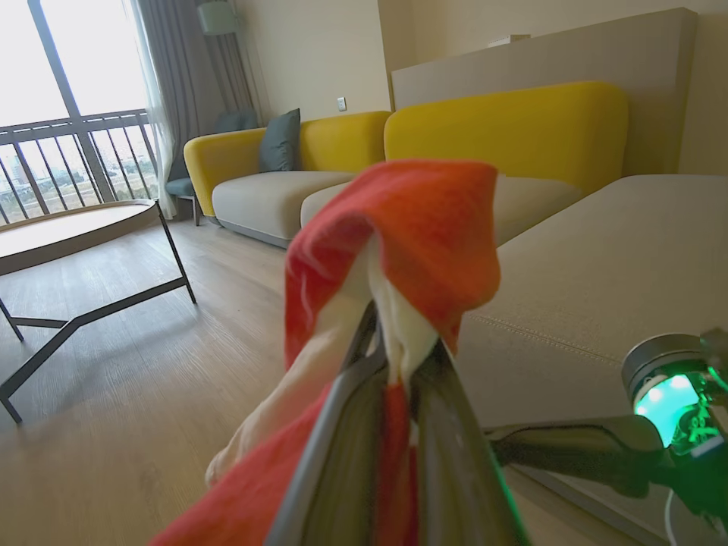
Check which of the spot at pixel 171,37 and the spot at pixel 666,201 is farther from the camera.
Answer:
The spot at pixel 171,37.
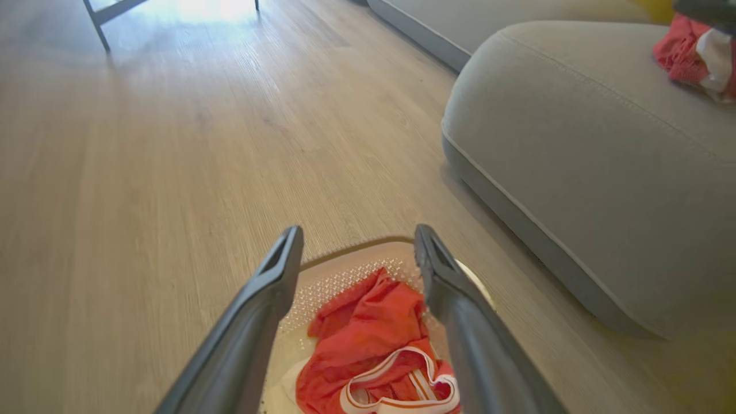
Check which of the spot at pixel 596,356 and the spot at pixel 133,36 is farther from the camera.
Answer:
The spot at pixel 133,36.
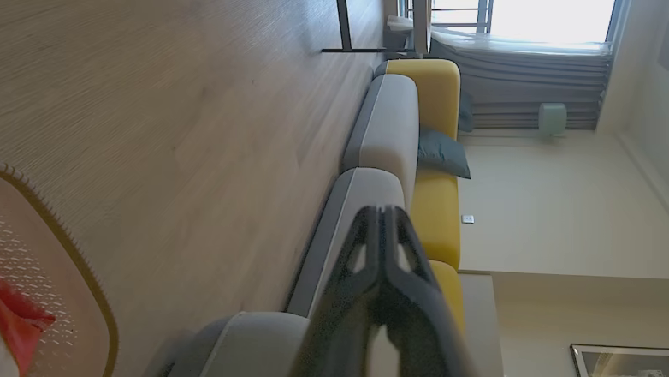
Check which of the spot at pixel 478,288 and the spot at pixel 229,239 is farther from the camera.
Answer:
The spot at pixel 478,288.
